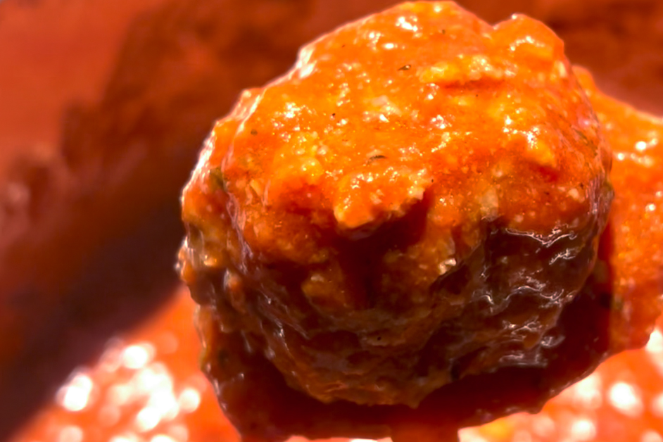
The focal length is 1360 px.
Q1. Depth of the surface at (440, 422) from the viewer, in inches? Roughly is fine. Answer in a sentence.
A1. In this image, the depth of the surface at (440, 422) is roughly 7 in.

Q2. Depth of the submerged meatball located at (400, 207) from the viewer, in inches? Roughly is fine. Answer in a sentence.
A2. In this image, the depth of the submerged meatball located at (400, 207) is roughly 6 in.

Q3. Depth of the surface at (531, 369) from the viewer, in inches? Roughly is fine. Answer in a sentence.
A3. In this image, the depth of the surface at (531, 369) is roughly 7 in.

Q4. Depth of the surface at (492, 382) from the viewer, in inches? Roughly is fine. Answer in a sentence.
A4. In this image, the depth of the surface at (492, 382) is roughly 7 in.

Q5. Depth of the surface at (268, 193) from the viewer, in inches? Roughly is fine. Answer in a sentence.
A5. In this image, the depth of the surface at (268, 193) is roughly 6 in.

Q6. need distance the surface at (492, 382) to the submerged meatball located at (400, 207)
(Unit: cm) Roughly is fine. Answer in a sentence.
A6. Measured in 3D, the distance from the surface at (492, 382) to the submerged meatball located at (400, 207) is 4 cm.

